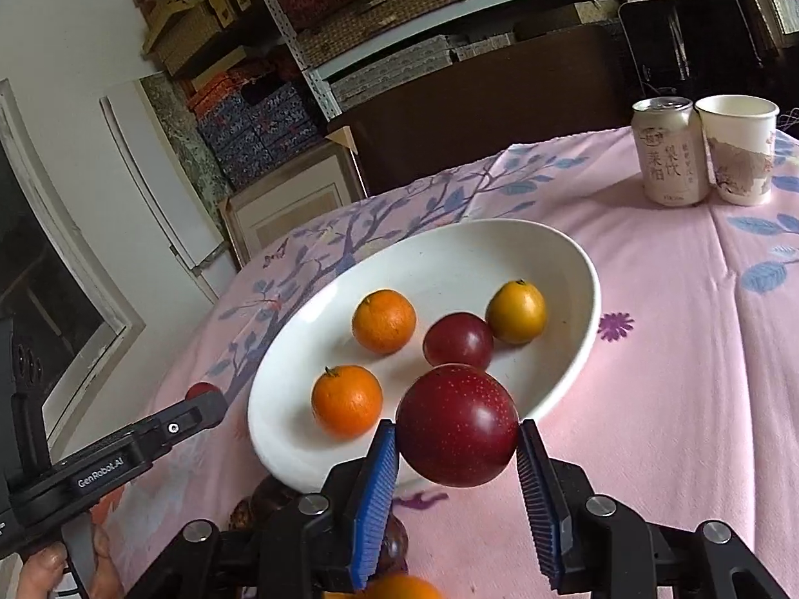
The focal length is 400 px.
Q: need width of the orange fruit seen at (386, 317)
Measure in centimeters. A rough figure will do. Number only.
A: 4
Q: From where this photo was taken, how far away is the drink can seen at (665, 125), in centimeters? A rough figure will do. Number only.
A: 25
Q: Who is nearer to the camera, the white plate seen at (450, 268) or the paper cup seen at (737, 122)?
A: paper cup
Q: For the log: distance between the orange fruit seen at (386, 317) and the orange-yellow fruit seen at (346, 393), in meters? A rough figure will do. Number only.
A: 0.07
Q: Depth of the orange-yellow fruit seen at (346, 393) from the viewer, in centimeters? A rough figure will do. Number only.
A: 22
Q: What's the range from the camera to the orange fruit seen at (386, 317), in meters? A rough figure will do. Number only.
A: 0.27
